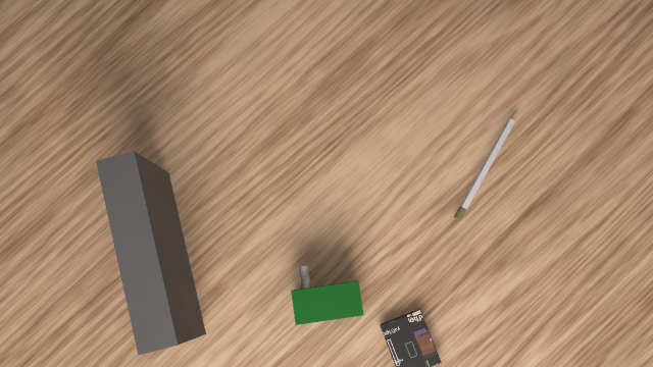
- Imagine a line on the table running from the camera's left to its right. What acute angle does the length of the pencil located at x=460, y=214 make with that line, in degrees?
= 60
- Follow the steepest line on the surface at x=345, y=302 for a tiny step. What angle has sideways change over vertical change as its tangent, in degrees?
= 90
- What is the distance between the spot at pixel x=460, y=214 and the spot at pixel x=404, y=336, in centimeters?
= 13.8
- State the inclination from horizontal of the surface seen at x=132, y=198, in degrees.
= 0
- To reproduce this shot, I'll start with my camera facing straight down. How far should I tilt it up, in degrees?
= 8
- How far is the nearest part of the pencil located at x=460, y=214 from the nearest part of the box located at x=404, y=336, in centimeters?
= 10.0
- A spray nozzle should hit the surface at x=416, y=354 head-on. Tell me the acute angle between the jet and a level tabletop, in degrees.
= 90
